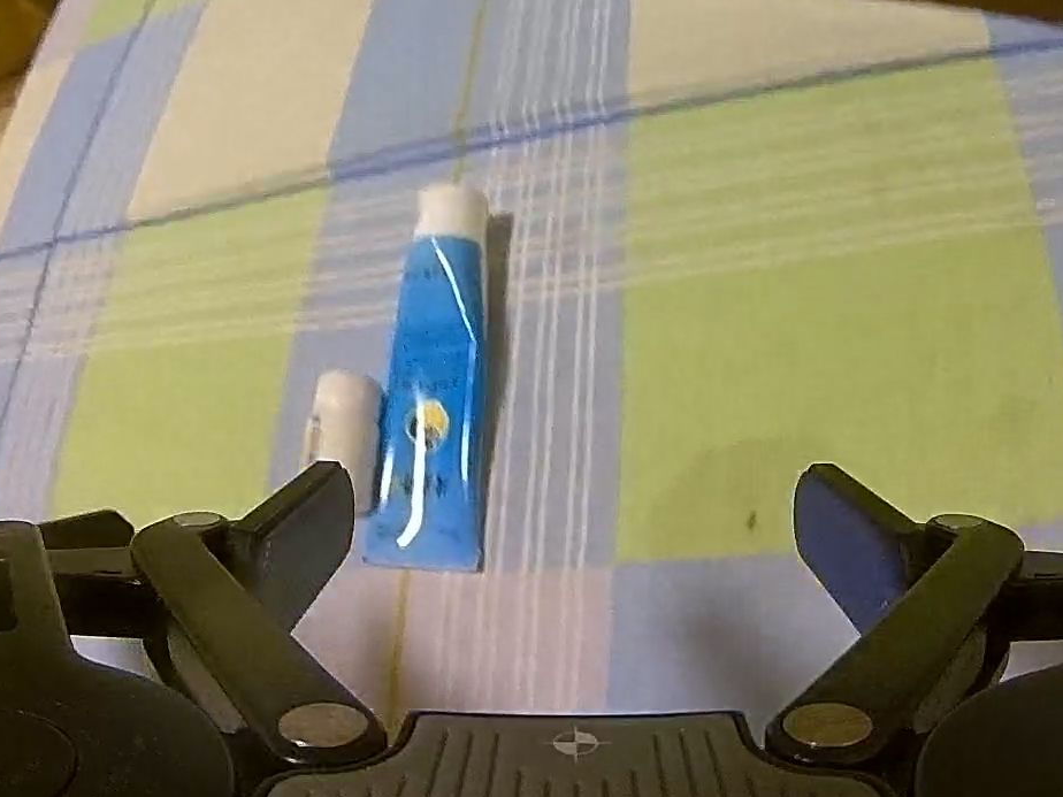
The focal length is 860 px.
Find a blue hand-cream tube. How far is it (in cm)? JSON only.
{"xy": [426, 521], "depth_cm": 28.6}
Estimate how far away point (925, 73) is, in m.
0.301
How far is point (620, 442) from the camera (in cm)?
28.2
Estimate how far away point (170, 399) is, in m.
0.368
